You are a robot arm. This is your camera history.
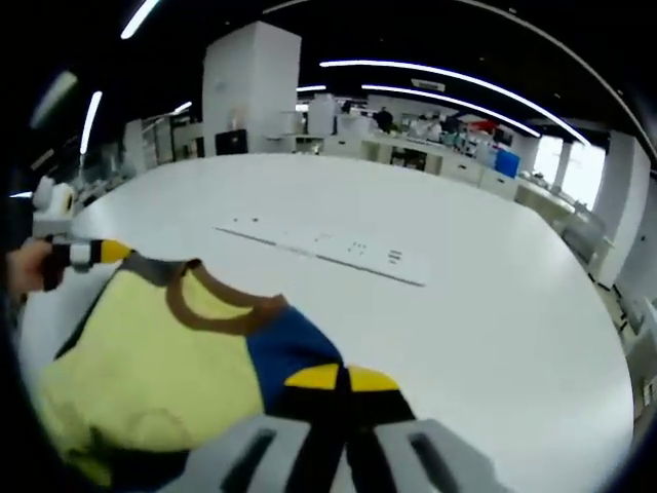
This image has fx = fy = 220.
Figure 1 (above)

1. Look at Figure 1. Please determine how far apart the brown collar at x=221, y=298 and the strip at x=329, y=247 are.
approximately 13.6 cm
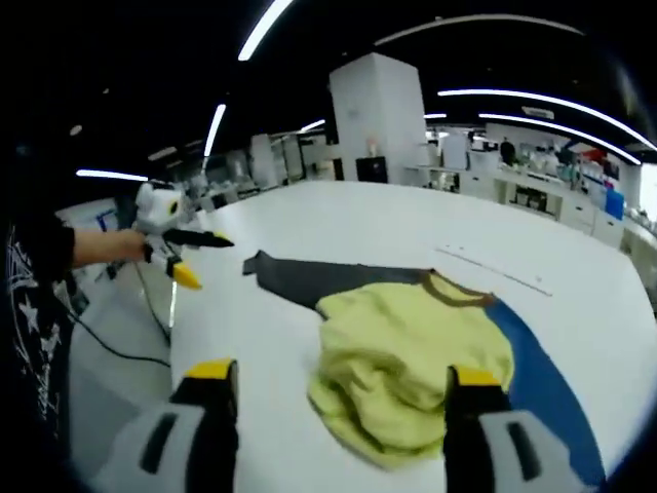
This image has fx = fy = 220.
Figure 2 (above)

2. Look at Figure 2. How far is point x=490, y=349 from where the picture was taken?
approximately 20.1 cm
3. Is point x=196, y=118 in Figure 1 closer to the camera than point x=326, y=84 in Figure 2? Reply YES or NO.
YES
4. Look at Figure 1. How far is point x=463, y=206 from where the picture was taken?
approximately 42.4 cm
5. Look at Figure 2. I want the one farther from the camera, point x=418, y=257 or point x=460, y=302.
point x=418, y=257
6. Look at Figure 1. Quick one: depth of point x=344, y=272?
approximately 22.2 cm
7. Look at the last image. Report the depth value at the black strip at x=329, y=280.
approximately 40.5 cm
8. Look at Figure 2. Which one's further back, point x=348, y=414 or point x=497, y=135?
point x=497, y=135
